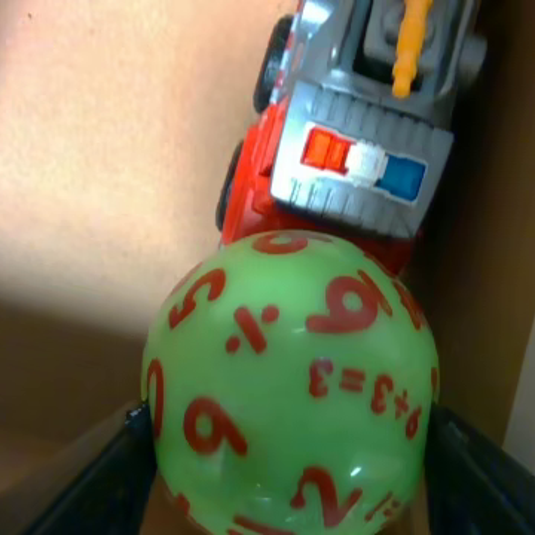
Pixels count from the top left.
Homework: given the wrist camera view, must the robot's hand move up or down to point directly at the green ball? Answer: up
Along the viewing direction, how far away is the green ball, in m? Just the number. Answer: 0.080
